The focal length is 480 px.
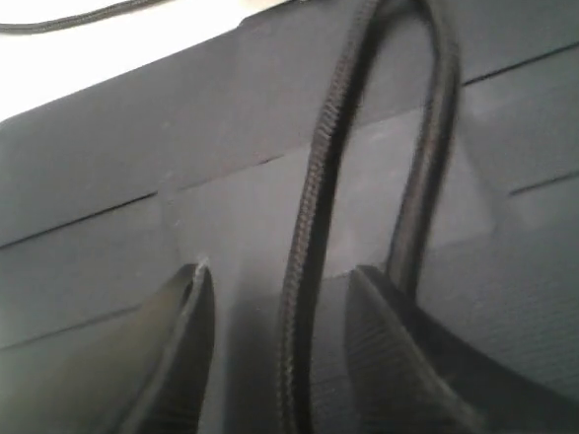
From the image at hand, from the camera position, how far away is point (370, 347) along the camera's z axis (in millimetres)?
100

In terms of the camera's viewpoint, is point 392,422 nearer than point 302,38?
Yes

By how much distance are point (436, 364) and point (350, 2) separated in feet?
0.429

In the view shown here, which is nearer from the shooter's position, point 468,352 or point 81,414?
point 81,414

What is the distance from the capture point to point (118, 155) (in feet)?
0.571

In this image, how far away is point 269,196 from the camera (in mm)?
152

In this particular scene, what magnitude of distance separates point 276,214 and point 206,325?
2.01 inches

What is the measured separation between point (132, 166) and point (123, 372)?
11.3 centimetres

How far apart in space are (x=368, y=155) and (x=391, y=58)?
0.110ft

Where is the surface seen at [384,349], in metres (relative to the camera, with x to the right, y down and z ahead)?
(0.017, 0.024, 0.090)

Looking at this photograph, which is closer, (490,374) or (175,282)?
(490,374)

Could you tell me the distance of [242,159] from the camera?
15.8cm

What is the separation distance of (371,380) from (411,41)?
4.17 inches

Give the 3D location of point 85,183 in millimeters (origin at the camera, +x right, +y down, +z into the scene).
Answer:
(-74, -12, 175)

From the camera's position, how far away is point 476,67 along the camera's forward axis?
14.5cm

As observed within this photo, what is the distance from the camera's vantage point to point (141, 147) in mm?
172

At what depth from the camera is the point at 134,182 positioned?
169 mm

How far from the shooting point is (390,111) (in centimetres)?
14.9

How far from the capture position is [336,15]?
0.538ft

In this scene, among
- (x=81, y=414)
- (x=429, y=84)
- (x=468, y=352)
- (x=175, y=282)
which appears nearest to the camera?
(x=81, y=414)

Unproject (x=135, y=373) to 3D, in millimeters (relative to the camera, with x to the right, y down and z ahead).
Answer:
(-22, 22, 69)

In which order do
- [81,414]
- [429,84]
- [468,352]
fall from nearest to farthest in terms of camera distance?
[81,414]
[468,352]
[429,84]

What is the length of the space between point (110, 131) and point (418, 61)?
0.366 ft
